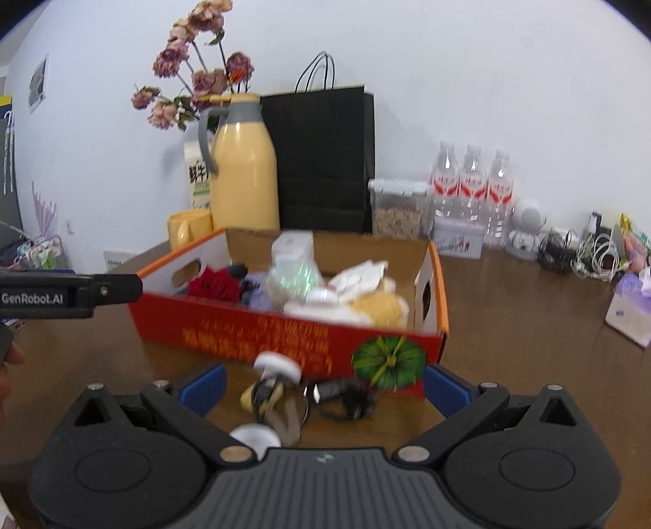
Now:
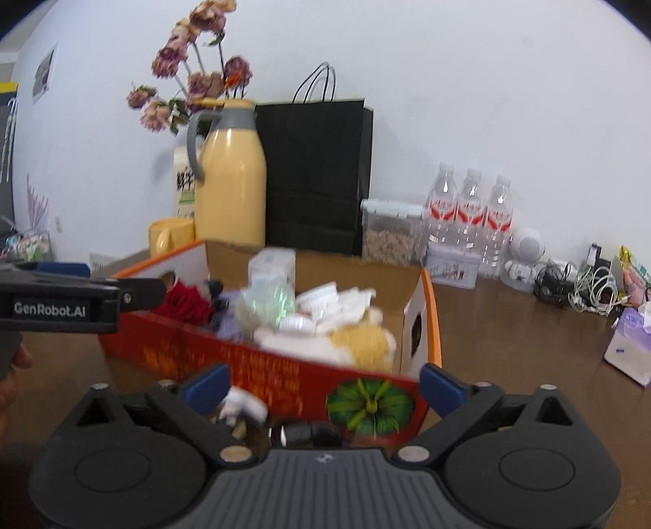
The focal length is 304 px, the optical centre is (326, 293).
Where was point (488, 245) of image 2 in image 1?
[491, 217]
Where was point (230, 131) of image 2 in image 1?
[238, 124]
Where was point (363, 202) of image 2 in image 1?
[370, 183]
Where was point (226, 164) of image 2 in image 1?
[238, 156]
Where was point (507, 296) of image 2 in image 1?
[512, 265]
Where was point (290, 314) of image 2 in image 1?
[314, 287]
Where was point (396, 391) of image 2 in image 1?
[412, 345]
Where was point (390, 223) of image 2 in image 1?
[397, 201]
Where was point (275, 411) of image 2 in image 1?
[307, 372]
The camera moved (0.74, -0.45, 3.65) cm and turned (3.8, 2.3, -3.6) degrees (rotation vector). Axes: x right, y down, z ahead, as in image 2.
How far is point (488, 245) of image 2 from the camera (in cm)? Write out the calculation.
In image 1: (491, 217)
Lens distortion: too large to triangulate
Depth ≈ 57.3 cm
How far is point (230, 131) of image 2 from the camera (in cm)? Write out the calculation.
In image 1: (238, 124)
Lens distortion: too large to triangulate
Depth ≈ 47.1 cm
